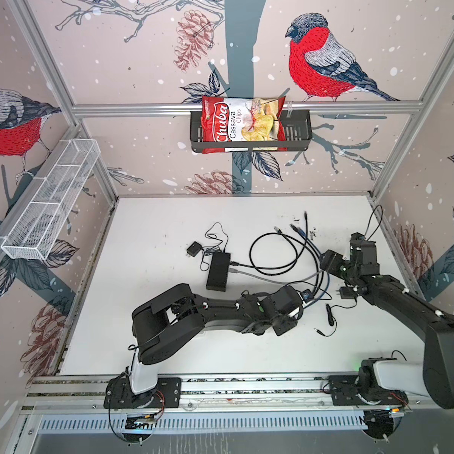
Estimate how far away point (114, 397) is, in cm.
73.1
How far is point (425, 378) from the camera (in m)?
0.463
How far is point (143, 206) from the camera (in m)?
1.227
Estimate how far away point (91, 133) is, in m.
1.045
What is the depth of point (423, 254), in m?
0.981
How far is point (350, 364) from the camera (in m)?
0.796
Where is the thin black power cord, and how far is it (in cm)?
(221, 243), 106.8 cm
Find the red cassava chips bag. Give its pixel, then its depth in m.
(224, 119), 0.906 m
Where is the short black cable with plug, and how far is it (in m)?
(331, 320), 0.864 m
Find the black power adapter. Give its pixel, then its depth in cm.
(194, 249), 104.0 cm
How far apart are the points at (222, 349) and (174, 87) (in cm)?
85.6
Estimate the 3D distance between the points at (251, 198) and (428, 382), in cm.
93.9
